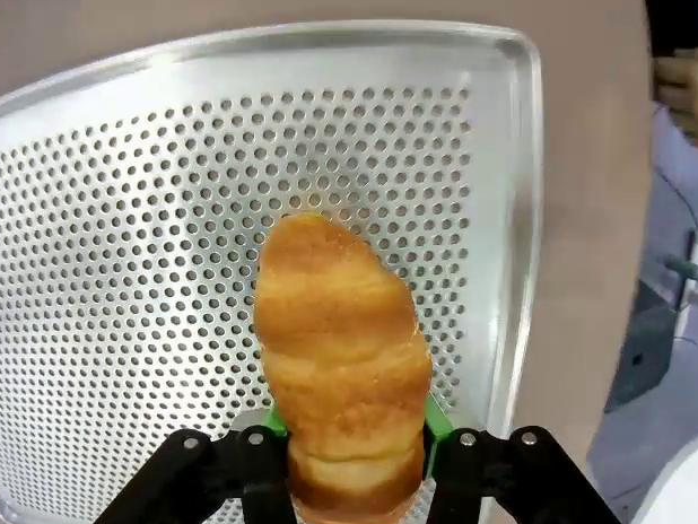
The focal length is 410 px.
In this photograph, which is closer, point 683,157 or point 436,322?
point 436,322

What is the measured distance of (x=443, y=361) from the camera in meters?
0.196

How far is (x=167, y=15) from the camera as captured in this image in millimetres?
136

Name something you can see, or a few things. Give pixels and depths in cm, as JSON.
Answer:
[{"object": "tray", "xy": [136, 218], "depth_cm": 16.0}]

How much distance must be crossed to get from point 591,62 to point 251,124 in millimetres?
159

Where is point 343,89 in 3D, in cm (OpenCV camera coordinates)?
(-0.2, -6.8, 15.1)

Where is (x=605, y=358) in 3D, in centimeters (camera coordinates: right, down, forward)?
(15.5, 5.8, 20.9)

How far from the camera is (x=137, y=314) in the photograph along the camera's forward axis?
0.569 ft

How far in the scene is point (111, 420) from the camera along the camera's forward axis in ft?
0.626

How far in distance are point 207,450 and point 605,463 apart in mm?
2087

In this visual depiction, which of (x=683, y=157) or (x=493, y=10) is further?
(x=683, y=157)

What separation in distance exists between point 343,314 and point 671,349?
44.24 inches

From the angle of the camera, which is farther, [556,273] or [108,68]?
[556,273]

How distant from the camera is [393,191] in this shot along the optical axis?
0.554ft

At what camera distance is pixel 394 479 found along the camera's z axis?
0.100m

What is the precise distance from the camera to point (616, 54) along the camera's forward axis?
0.154m

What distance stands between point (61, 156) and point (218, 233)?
84 millimetres

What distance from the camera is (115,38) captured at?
0.136 metres
